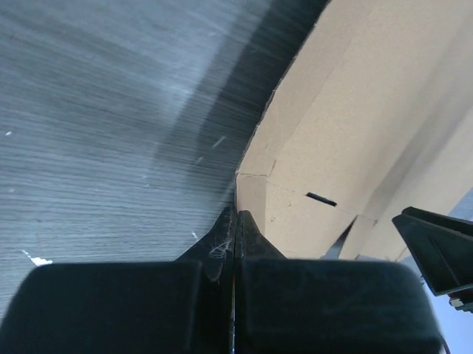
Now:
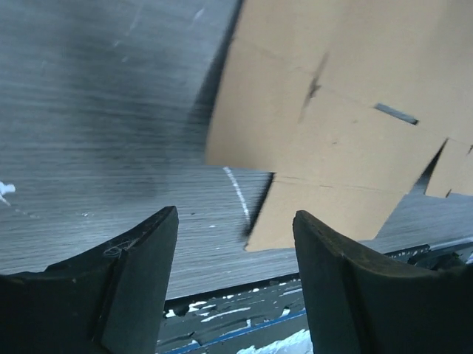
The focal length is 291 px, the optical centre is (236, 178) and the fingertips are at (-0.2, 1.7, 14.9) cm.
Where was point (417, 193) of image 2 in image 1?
[331, 256]
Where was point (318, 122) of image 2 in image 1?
[263, 205]
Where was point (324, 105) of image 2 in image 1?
[268, 195]
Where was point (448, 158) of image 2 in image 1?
[358, 229]
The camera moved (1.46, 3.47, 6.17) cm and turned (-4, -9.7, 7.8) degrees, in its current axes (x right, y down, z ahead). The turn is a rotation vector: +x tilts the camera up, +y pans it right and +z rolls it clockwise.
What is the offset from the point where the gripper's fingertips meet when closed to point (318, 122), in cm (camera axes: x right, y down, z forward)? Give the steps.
Match in image 1: (263, 205)
Lens distortion: small
Without the rotation = (263, 205) rotated by (4, 9.7, -7.8) degrees = (316, 178)
Parallax in y = 178 − 122 = 56 px
Pixels from centre = 178 − 178 = 0 px
Depth = (focal length × move down − pixels from centre × move ahead) ÷ parallax = (291 × 3.47 − 0 × 6.17) ÷ 56 = (1009.77 − 0) ÷ 56 = 1009.77 ÷ 56 = 18.0 cm
Right of the camera = (x − centre x) × depth ÷ focal length = (318 − 236) × 18.0 ÷ 291 = 5.1 cm
Down from the camera = (y − centre y) × depth ÷ focal length = (122 − 178) × 18.0 ÷ 291 = -3.5 cm
From the fingertips = (right, down, depth) − fingertips = (5.1, -3.5, 18.0) − (-0.2, 1.7, 14.9) = (5.3, -5.2, 3.1) cm
Would the fingertips close on that exact spot? no
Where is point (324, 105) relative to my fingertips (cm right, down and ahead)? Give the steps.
Match in image 1: (268, 195)
Lens distortion: small
Without the rotation = (268, 195) rotated by (4, 9.7, -7.8) degrees = (320, 167)
Parallax in y = 167 − 105 = 62 px
Pixels from centre = 167 − 178 = -11 px
Depth = (focal length × move down − pixels from centre × move ahead) ÷ parallax = (291 × 3.47 − (-11) × 6.17) ÷ 62 = (1009.77 − (-67.87)) ÷ 62 = 1077.64 ÷ 62 = 17.4 cm
Right of the camera = (x − centre x) × depth ÷ focal length = (324 − 236) × 17.4 ÷ 291 = 5.3 cm
Down from the camera = (y − centre y) × depth ÷ focal length = (105 − 178) × 17.4 ÷ 291 = -4.4 cm
From the fingertips = (right, down, depth) − fingertips = (5.3, -4.4, 17.4) − (-0.2, 1.7, 14.9) = (5.5, -6.1, 2.5) cm
Would the fingertips close on that exact spot? no
